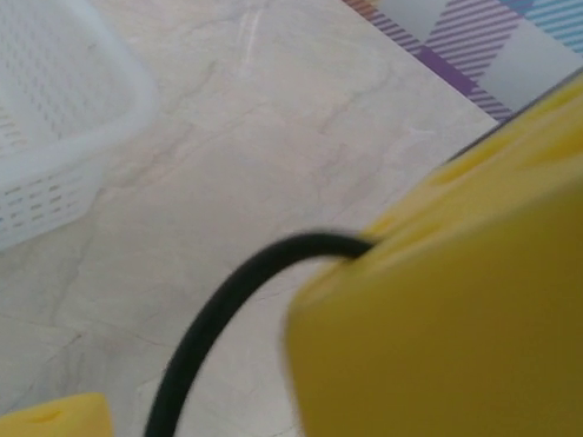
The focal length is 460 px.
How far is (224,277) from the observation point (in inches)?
12.03

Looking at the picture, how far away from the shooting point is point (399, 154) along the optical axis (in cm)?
44.1

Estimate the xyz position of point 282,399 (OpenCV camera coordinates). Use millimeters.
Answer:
(-6, 107, 266)

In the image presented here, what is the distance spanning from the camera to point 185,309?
0.932ft

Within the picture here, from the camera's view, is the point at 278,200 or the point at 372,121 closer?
the point at 278,200

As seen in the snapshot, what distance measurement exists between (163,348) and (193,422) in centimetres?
4.6

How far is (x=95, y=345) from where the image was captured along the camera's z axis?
0.834ft

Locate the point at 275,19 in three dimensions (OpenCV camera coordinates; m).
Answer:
(-0.019, -0.223, 0.531)

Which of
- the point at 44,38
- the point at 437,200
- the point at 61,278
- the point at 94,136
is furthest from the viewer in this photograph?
the point at 44,38

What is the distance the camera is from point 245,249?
12.81 inches

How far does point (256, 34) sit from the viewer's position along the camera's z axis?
0.501m

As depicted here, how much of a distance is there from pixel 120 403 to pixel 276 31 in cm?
41.7

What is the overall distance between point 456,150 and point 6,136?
395 millimetres

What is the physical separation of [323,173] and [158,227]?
15.0 centimetres

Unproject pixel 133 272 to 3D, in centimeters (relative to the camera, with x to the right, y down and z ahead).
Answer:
(-10.1, 3.5, 28.9)

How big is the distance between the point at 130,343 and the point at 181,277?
55mm

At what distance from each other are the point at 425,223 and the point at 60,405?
74 mm

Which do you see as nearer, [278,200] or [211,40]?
[278,200]

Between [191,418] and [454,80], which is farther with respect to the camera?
[454,80]

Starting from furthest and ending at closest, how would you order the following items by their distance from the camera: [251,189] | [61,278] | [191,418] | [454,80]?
[454,80]
[251,189]
[61,278]
[191,418]

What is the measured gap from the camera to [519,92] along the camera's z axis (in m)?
0.567

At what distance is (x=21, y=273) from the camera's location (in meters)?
0.268

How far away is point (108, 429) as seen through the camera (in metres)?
0.090
